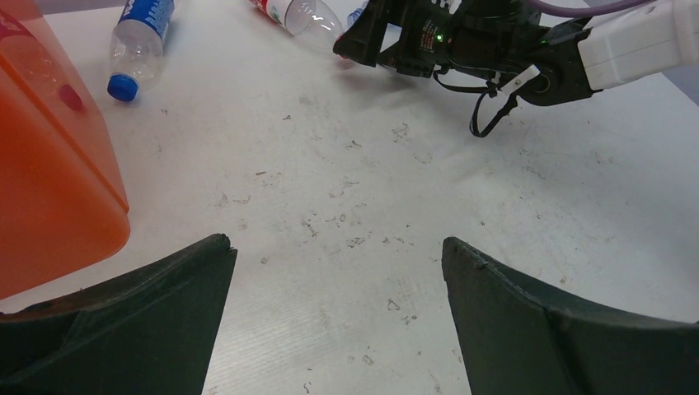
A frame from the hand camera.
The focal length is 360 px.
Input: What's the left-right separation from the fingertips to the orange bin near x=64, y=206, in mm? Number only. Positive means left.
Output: 213
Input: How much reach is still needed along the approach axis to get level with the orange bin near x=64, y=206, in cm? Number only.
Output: 8.5
